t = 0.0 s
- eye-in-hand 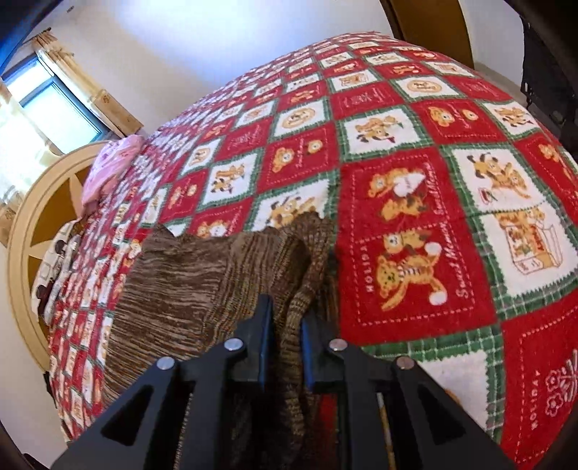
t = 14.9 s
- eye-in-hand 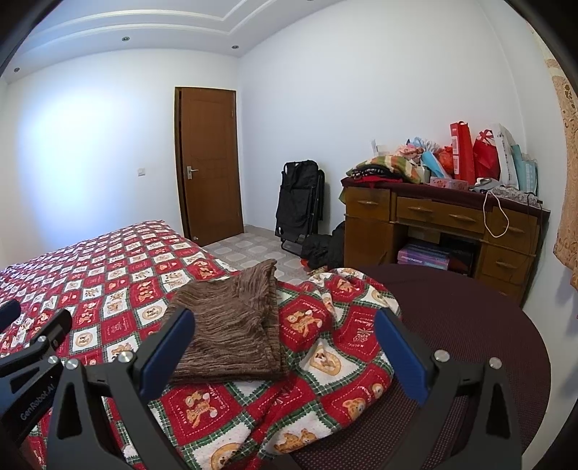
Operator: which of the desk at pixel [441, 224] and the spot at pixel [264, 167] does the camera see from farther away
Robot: The spot at pixel [264, 167].
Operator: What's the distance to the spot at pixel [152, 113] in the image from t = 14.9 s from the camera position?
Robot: About 1.913 m.
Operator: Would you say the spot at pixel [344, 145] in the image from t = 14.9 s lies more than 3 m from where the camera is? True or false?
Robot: False.
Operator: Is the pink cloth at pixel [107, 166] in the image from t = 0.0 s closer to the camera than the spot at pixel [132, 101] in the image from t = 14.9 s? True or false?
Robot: True.
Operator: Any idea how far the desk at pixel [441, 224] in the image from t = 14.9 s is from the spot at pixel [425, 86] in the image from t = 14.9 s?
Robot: About 1.055 m.
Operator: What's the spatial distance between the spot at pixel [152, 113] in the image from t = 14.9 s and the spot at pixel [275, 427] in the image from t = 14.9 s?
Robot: About 2.902 m.
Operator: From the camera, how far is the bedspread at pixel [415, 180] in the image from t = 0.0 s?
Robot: About 0.144 m.
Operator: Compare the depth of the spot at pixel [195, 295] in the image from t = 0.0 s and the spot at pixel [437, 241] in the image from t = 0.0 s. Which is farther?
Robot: The spot at pixel [195, 295] in the image from t = 0.0 s.
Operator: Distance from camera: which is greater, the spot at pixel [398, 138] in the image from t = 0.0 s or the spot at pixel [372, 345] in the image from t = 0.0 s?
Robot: The spot at pixel [398, 138] in the image from t = 0.0 s.
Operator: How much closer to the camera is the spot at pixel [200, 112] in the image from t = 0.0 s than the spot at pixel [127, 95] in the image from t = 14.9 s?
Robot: 0.887 m.
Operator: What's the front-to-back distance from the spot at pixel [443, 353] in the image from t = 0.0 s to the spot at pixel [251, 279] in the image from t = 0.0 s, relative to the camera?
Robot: About 0.052 m.
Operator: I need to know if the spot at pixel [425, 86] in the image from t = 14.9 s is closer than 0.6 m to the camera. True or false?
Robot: False.
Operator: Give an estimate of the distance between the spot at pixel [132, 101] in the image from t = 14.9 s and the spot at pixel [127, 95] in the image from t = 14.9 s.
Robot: About 0.125 m.
